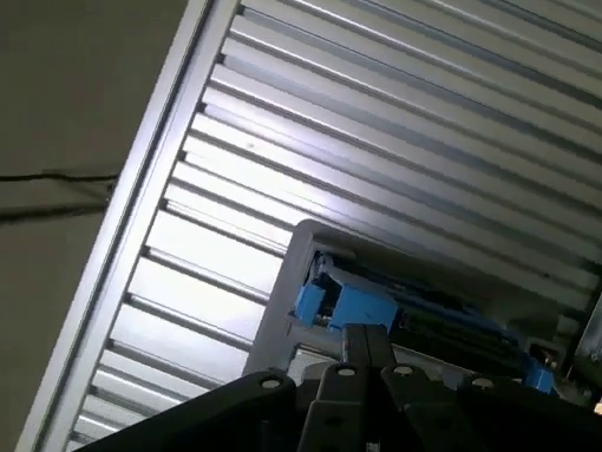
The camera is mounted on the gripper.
Distance of point column 69, row 366 from the lens? No need to be exact. Don't use digits.

three hundred seventy-eight millimetres

Which object has the greater depth, point column 283, row 209 or point column 437, row 417?

point column 283, row 209

Is point column 444, row 159 less than 200 millimetres out from the lens? (Y/N)

N

